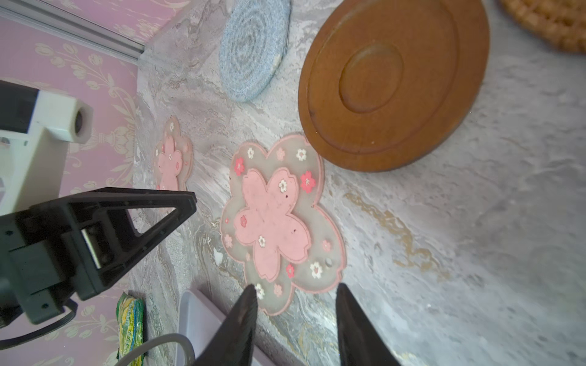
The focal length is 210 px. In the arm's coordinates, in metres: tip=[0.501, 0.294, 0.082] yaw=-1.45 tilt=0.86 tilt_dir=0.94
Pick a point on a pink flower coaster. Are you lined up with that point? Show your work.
Pink flower coaster: pixel (281, 237)
Going straight down, the gripper lands at: (350, 261)
Gap right in the picture ≈ -0.063 m
Gap up in the picture ≈ 0.009 m
Picture right, in the arm's axes = (cos(yaw), sin(yaw)) = (cos(-1.45), sin(-1.45)) = (0.121, -0.993)
Picture up, in the arm's axes = (-sin(yaw), cos(yaw)) = (0.993, 0.121)
Move = gap right × picture right + gap up × picture up = -0.063 × (0.121, -0.993) + 0.009 × (0.993, 0.121) = (0.001, 0.064) m
Target = tip + move = (0.501, 0.294) + (0.001, 0.064) = (0.502, 0.358) m
Distance to move = √(0.001² + 0.064²) = 0.064 m
Lined up (within 0.02 m)? 0.064 ≥ 0.02, so no
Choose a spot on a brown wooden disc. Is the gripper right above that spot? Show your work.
Brown wooden disc: pixel (395, 64)
Going straight down, the gripper lands at: (350, 261)
Gap right in the picture ≈ 0.036 m
Gap up in the picture ≈ 0.114 m
Picture right, in the arm's axes = (cos(yaw), sin(yaw)) = (cos(-1.45), sin(-1.45)) = (0.121, -0.993)
Picture up, in the arm's axes = (-sin(yaw), cos(yaw)) = (0.993, 0.121)
Move = gap right × picture right + gap up × picture up = 0.036 × (0.121, -0.993) + 0.114 × (0.993, 0.121) = (0.118, -0.022) m
Target = tip + move = (0.501, 0.294) + (0.118, -0.022) = (0.619, 0.272) m
Distance to move = √(0.118² + (-0.022)²) = 0.120 m
Lined up (within 0.02 m)? 0.120 ≥ 0.02, so no
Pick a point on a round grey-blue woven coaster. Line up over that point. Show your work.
Round grey-blue woven coaster: pixel (253, 46)
Going straight down, the gripper lands at: (350, 261)
Gap right in the picture ≈ -0.089 m
Gap up in the picture ≈ 0.180 m
Picture right, in the arm's axes = (cos(yaw), sin(yaw)) = (cos(-1.45), sin(-1.45)) = (0.121, -0.993)
Picture up, in the arm's axes = (-sin(yaw), cos(yaw)) = (0.993, 0.121)
Move = gap right × picture right + gap up × picture up = -0.089 × (0.121, -0.993) + 0.180 × (0.993, 0.121) = (0.168, 0.110) m
Target = tip + move = (0.501, 0.294) + (0.168, 0.110) = (0.669, 0.404) m
Distance to move = √(0.168² + 0.110²) = 0.201 m
Already lined up (within 0.02 m)? 0.201 ≥ 0.02, so no
